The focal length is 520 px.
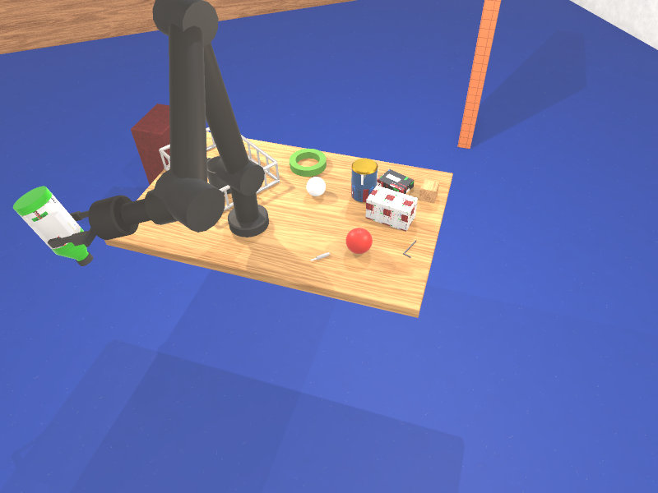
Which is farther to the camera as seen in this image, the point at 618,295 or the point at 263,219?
the point at 618,295

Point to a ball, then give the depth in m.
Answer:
[316, 186], 1.495 m

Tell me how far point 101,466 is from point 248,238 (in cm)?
100.7

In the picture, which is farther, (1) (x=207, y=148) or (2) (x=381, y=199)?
(1) (x=207, y=148)

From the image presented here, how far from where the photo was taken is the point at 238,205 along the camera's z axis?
4.496ft

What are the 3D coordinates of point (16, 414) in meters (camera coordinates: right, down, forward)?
(-1.146, 0.616, 1.902)

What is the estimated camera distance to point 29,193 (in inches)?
38.42

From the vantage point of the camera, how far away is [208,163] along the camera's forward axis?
153.6cm

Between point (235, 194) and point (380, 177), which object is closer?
point (235, 194)

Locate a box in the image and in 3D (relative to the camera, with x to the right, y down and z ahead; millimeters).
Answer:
[396, 181], at (198, -190, 1532)

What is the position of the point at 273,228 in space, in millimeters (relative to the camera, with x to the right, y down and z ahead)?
(-154, -51, 1445)

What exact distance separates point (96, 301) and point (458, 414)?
1.577m

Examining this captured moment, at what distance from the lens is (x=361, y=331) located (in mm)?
2126

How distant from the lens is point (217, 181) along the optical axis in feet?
4.971

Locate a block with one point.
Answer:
(428, 191)

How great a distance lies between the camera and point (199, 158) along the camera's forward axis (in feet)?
2.991

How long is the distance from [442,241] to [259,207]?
4.146 ft

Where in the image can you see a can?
[363, 178]

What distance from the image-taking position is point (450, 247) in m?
2.449

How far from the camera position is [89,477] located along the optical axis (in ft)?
5.698

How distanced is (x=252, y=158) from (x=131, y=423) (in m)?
1.051
